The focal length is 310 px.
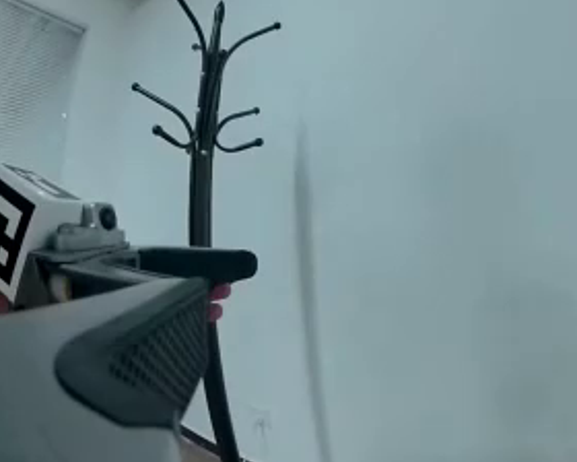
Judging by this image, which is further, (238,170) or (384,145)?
(238,170)

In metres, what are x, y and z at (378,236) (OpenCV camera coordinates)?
(0.264, 0.022, 0.930)

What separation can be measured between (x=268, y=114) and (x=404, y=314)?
85.6cm

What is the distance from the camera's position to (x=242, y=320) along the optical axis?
1318mm

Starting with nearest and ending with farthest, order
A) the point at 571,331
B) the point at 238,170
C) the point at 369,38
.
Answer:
the point at 571,331
the point at 369,38
the point at 238,170

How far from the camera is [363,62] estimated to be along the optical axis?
911 mm

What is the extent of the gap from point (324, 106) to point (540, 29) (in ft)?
2.47

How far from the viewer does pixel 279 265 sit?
3.852 feet

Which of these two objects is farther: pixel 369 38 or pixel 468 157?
pixel 369 38

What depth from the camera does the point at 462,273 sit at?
784 millimetres

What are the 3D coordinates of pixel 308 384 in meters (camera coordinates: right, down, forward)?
(0.046, 0.552, 1.152)

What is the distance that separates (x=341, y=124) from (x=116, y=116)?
1.74 metres

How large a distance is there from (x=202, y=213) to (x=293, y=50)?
74.7cm

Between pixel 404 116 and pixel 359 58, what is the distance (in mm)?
278

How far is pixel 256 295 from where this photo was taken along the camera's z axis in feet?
4.13

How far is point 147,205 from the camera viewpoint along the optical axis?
5.669 ft

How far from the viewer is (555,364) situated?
0.65 metres

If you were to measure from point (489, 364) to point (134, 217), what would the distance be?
179.7 cm

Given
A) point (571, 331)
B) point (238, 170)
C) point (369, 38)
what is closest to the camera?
point (571, 331)

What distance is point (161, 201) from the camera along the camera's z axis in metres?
1.64

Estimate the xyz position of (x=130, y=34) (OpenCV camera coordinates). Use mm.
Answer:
(-1257, -1313, 2023)

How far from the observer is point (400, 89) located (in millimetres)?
839

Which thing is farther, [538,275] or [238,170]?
[238,170]
